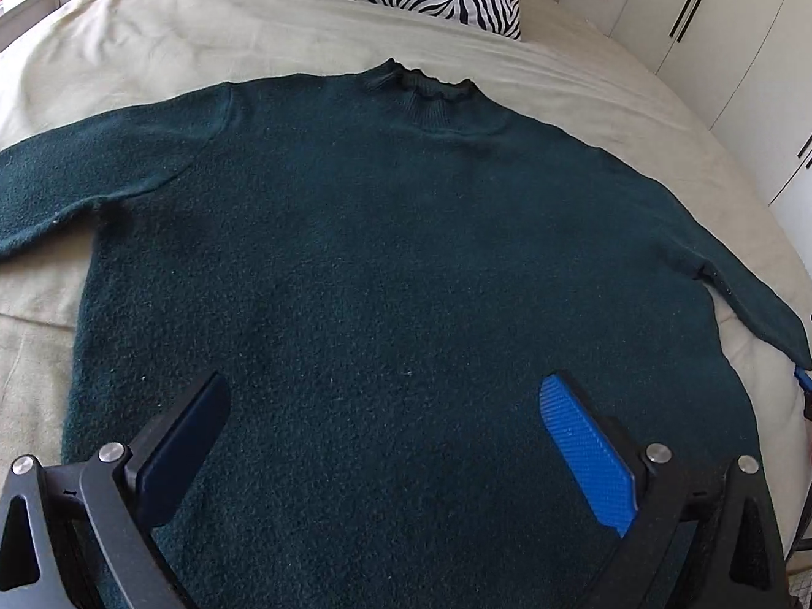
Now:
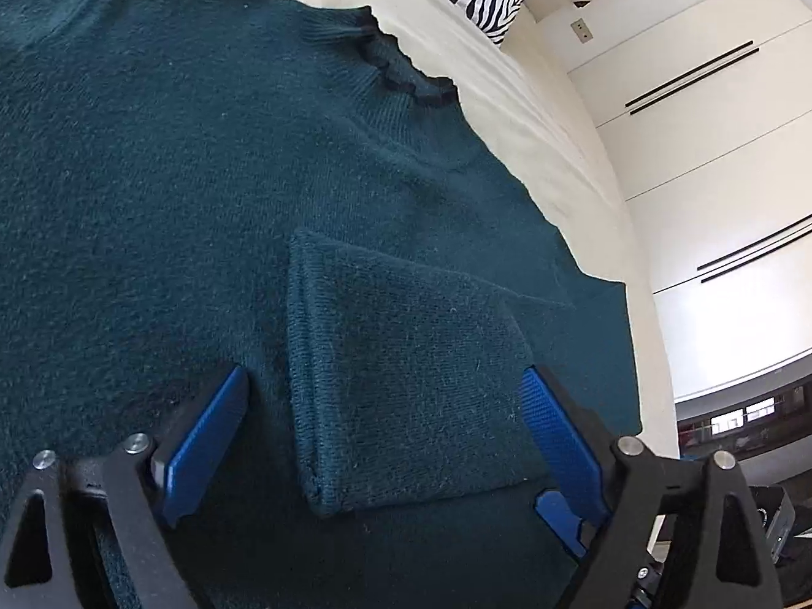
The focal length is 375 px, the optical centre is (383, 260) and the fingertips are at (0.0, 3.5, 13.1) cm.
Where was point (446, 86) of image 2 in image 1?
[468, 86]
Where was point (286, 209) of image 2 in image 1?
[385, 174]
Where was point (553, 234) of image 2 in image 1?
[597, 153]
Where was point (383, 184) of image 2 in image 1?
[441, 151]
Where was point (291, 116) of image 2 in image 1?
[371, 133]
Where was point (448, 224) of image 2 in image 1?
[497, 163]
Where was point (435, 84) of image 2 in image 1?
[460, 87]
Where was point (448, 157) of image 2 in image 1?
[486, 126]
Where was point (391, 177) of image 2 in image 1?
[445, 146]
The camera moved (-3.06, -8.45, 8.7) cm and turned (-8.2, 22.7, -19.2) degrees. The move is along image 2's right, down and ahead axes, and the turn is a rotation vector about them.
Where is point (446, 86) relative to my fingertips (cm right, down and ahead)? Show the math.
Same point in image 1: (468, 86)
Lens distortion: too large to triangulate
Depth ≈ 24.5 cm
Right of the camera ≈ 4.5 cm
Down from the camera ≈ -12.5 cm
Offset = (right, down, depth) − fingertips = (4.5, -12.5, 24.5) − (0.0, 3.5, 13.1) = (4.5, -16.0, 11.4) cm
Between the fingers? no
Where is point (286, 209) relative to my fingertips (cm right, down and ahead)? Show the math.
Same point in image 1: (385, 174)
Lens distortion: small
With the camera's turn undone = (385, 174) rotated by (8.2, -22.7, 19.2) degrees = (270, 87)
Shift in y = 87 − 209 = -122 px
Pixels from centre = 87 − 260 = -173 px
Depth = (focal length × move down − pixels from centre × move ahead) ÷ shift = (375 × (-8.45) − (-173) × 8.7) ÷ (-122) = (-3168.75 − (-1505.1)) ÷ (-122) = -1663.65 ÷ (-122) = 13.6 cm
Right of the camera = (x − centre x) × depth ÷ focal length = (286 − 383) × 13.6 ÷ 375 = -3.5 cm
Down from the camera = (y − centre y) × depth ÷ focal length = (209 − 260) × 13.6 ÷ 375 = -1.8 cm
Offset = (right, down, depth) − fingertips = (-3.5, -1.8, 13.6) − (0.0, 3.5, 13.1) = (-3.5, -5.3, 0.5) cm
Between the fingers? no
